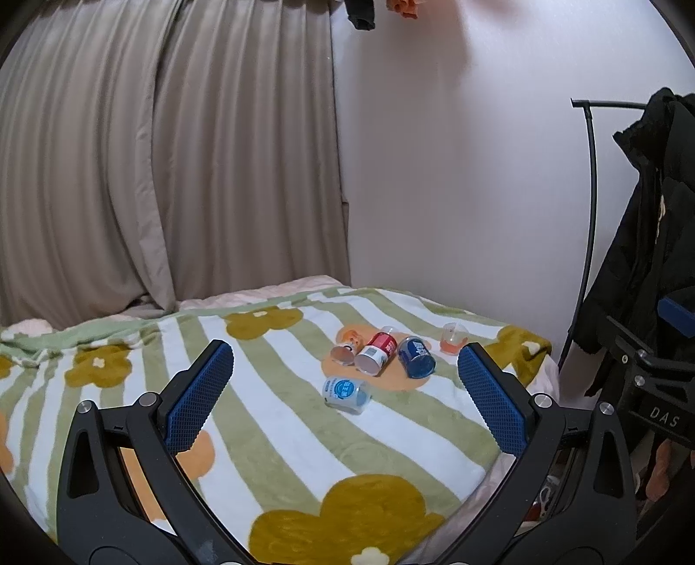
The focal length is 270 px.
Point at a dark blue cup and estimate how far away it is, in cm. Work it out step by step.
Position in the image: (416, 357)
Edges: (402, 366), (428, 350)
Size in the image = sqrt((428 - 402)^2 + (366 - 350)^2) = 31 px
Actual size: about 6.3 cm
Depth = focal length * actual size / size in the image = 270 * 6.3 / 31 = 54.9 cm
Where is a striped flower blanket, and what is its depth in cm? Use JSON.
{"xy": [278, 443], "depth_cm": 35.5}
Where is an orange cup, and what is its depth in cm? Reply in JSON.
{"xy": [347, 343], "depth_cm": 60.9}
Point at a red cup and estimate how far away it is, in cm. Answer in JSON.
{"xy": [377, 353], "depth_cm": 55.3}
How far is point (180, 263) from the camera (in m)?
1.012
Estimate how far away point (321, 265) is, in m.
1.435
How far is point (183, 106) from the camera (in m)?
0.871
